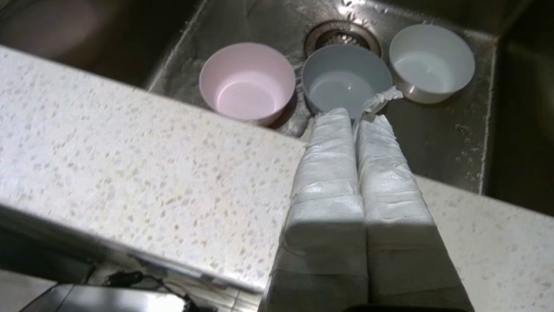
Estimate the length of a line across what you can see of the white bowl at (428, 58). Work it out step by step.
Real size ≈ 11.7 cm
Edge pixels: (407, 26), (452, 94)
Size in pixels = √((452 − 407)² + (94 − 26)²) = 82 px
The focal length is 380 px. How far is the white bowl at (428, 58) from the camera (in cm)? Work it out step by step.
Distance = focal length × real size ÷ size in pixels = 380 × 11.7 ÷ 82 = 54.2 cm
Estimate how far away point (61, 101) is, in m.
0.25
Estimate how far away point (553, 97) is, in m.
0.41
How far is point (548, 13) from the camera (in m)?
0.47
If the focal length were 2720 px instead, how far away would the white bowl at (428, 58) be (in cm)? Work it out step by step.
Distance = focal length × real size ÷ size in pixels = 2720 × 11.7 ÷ 82 = 388.1 cm
